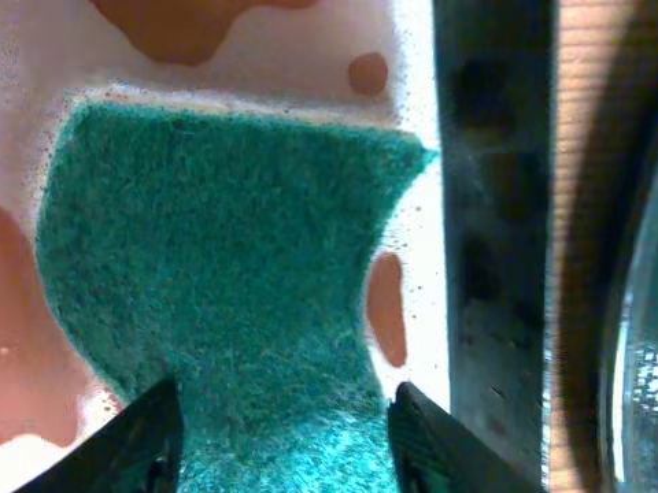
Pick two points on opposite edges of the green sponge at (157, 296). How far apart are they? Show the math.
Physical span: about 6.9 cm
Opposite edges: (43, 284), (362, 319)
Span in the image = sqrt((362 - 43)^2 + (319 - 284)^2) = 321 px
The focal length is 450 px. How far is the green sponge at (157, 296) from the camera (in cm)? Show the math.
Distance from the camera = focal length * physical span / span in the image = 450 * 6.9 / 321 = 9.7 cm
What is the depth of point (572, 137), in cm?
11.6
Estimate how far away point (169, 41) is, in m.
0.09
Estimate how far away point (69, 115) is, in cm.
9.0
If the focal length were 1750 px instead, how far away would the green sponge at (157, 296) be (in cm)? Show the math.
Distance from the camera = focal length * physical span / span in the image = 1750 * 6.9 / 321 = 37.6 cm
